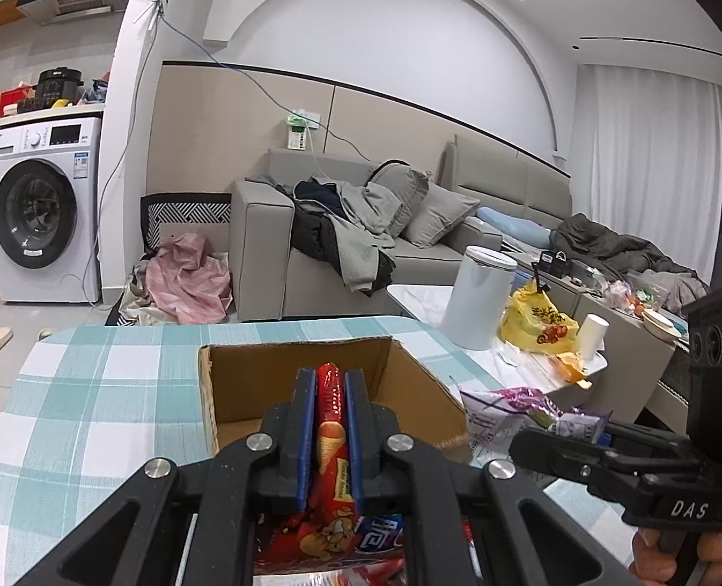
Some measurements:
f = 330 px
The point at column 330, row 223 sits 5.3 feet from the camera.
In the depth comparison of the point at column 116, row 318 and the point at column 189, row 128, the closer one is the point at column 116, row 318.
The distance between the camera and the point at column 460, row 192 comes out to 7.6 feet.
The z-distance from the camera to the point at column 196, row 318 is 5.1 feet.
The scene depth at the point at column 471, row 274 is 2.9 feet.
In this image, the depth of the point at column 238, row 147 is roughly 6.2 feet.
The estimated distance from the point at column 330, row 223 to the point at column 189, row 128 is 3.8 feet.
